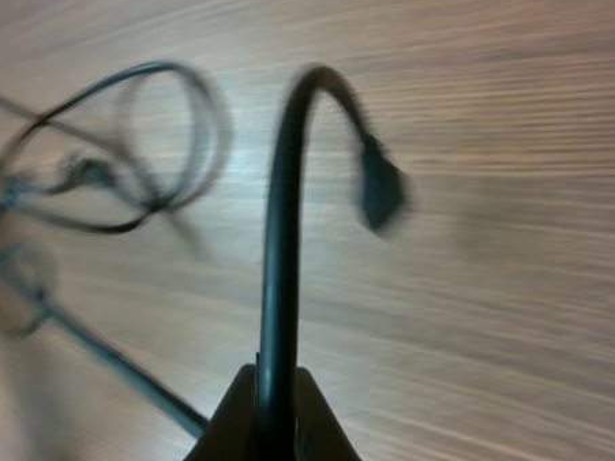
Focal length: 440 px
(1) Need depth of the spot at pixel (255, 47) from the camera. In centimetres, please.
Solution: 26.3cm
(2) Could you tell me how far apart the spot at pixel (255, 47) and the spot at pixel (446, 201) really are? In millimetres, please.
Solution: 146mm
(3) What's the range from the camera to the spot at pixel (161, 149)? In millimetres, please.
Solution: 298mm
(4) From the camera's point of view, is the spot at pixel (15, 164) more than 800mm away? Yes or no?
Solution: No
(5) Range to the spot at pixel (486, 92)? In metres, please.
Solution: 0.204m
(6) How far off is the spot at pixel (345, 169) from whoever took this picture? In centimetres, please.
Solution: 23.5cm
